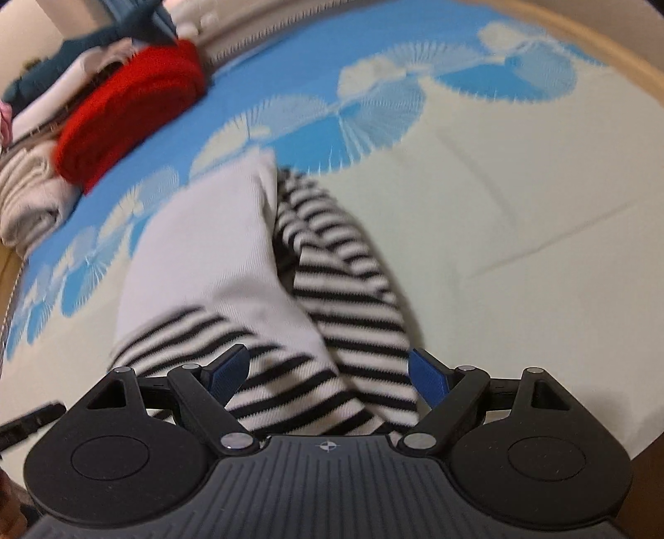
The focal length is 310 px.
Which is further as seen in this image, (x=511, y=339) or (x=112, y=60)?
(x=112, y=60)

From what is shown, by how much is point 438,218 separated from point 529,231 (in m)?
0.082

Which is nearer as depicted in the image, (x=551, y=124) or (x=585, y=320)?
(x=585, y=320)

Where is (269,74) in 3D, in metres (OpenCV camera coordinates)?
(-0.139, -0.484, 0.614)

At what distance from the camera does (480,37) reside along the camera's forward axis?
0.389 metres

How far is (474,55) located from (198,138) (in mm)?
560

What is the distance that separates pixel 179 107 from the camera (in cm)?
72.9

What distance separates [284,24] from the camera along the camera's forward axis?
897 millimetres

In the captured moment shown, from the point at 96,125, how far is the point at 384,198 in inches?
35.61

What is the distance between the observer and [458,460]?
49 millimetres

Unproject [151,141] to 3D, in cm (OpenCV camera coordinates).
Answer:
(-51.4, -39.8, 73.3)

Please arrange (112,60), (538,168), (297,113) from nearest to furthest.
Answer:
(538,168), (297,113), (112,60)

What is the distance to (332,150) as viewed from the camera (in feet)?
1.178

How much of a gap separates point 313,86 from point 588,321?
0.540 metres

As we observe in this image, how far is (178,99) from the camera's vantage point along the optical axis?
0.705 metres

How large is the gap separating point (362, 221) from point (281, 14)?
1.176 m

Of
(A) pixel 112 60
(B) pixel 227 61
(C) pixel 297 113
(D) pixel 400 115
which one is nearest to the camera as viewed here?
(D) pixel 400 115

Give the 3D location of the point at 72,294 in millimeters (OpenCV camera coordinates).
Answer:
(-564, 36, 509)

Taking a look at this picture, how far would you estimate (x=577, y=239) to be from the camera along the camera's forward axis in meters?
0.193

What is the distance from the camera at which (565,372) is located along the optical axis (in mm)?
157

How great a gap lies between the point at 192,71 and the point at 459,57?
0.727 meters

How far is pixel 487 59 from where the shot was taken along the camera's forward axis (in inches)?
13.78

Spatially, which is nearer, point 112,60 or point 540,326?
point 540,326
